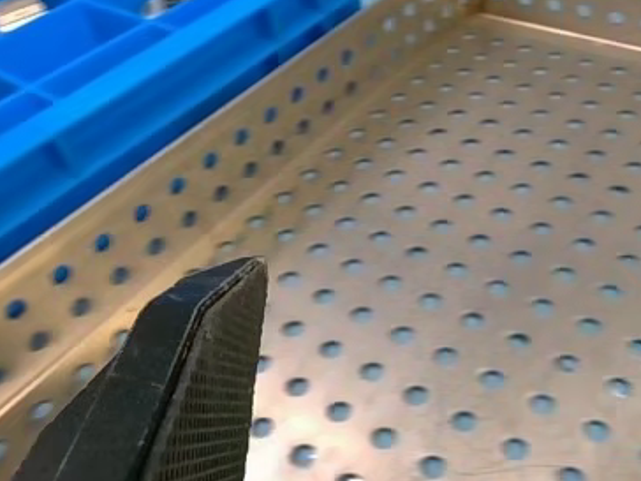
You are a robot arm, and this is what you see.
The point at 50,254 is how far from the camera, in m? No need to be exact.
approximately 0.21 m

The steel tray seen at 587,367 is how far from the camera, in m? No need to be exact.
approximately 0.19 m

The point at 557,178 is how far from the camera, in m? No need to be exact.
approximately 0.24 m

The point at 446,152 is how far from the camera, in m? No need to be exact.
approximately 0.27 m

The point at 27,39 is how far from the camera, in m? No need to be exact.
approximately 0.31 m

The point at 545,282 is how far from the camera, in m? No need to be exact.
approximately 0.21 m

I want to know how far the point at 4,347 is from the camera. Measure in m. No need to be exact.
approximately 0.21 m

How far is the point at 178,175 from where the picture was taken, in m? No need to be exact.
approximately 0.23 m

